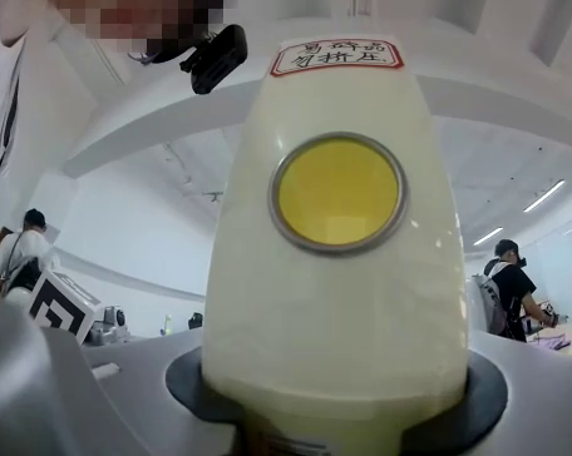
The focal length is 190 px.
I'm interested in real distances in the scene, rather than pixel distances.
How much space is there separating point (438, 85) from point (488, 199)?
5076 mm

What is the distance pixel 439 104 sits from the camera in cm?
63.3

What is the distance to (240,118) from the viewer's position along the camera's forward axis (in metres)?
0.946

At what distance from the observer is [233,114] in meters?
0.930

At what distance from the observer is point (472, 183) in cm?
279.3

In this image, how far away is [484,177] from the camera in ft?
8.330

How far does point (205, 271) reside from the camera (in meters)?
4.197

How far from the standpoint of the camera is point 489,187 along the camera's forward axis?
2733 millimetres

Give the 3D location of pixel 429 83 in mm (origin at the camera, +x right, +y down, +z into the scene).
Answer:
(606, -664, 565)

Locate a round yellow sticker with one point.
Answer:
[338,192]

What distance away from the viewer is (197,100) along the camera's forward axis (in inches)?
33.81

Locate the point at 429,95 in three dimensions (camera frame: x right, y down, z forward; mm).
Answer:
(641, -637, 615)

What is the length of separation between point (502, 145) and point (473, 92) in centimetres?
317.9

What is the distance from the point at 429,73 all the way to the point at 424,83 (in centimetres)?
6.2
